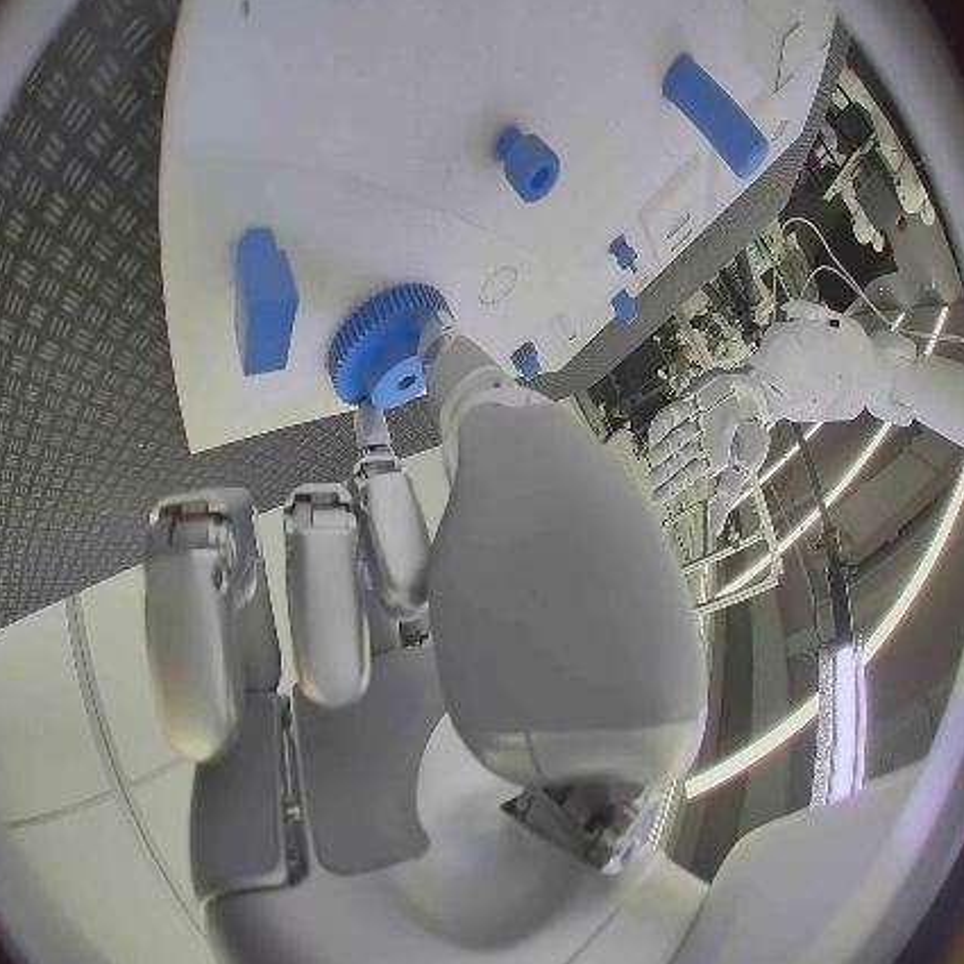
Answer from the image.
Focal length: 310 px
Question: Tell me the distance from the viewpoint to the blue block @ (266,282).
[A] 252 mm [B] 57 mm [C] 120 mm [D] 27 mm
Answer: B

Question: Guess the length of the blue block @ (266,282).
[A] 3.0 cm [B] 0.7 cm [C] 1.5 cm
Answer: A

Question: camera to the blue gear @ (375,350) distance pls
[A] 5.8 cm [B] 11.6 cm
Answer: B

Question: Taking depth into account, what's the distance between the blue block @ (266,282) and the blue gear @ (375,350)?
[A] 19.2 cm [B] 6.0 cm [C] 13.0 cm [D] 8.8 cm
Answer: B

